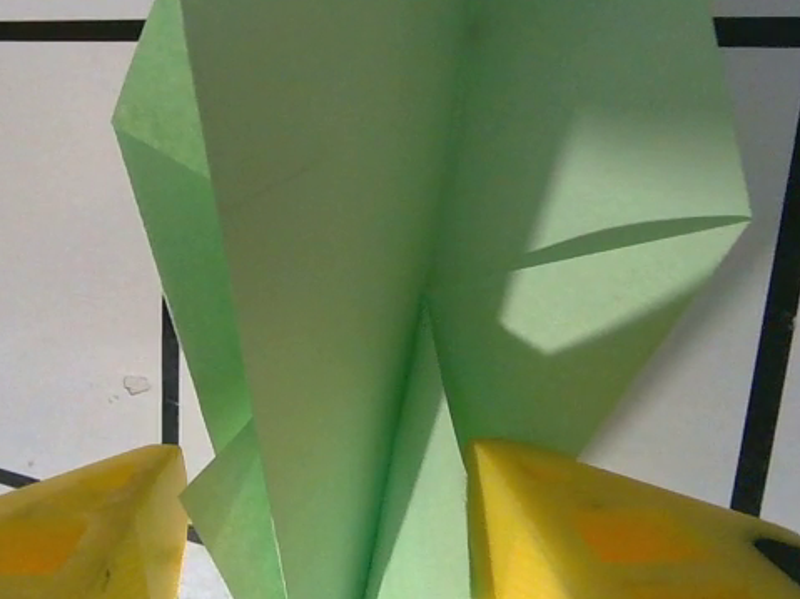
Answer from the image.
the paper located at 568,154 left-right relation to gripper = right
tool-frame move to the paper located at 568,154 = 0.037 m right / 0.039 m up / 0.025 m forward
